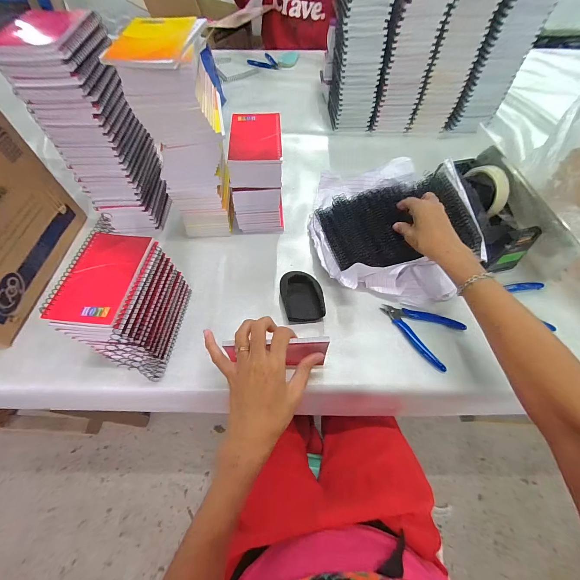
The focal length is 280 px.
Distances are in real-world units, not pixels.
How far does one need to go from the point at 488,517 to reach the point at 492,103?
1.182m

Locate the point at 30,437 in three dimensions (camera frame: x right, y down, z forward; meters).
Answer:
(-0.877, 0.499, 0.939)

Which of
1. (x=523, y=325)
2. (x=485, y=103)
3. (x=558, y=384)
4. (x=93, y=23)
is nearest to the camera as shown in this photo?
(x=558, y=384)

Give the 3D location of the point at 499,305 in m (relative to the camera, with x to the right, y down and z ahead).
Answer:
(0.228, 0.017, 0.303)

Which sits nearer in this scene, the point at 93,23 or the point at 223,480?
the point at 223,480

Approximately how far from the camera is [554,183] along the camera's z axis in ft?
1.369

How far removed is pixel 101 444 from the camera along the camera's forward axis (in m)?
0.975

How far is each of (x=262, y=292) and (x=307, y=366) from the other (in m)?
0.171

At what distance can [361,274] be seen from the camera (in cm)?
41.1

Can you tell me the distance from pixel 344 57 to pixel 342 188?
29.6 cm

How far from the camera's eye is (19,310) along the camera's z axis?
0.415 metres

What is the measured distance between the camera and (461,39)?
1.825 ft

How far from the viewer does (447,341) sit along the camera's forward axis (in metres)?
0.409

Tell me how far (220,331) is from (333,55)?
72.1 centimetres

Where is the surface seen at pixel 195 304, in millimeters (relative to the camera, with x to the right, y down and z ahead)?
(-150, 23, 442)

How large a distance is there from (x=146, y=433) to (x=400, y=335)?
101.2 centimetres

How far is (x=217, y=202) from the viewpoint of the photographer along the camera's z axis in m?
0.465

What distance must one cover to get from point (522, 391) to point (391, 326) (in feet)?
0.543

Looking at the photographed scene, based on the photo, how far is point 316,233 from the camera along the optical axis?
0.491 metres

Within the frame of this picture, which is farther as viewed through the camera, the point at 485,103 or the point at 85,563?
the point at 85,563

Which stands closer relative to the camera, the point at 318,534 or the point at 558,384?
the point at 558,384

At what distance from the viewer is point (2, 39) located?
326 millimetres

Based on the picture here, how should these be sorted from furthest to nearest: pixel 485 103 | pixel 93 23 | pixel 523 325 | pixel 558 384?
pixel 485 103
pixel 93 23
pixel 523 325
pixel 558 384
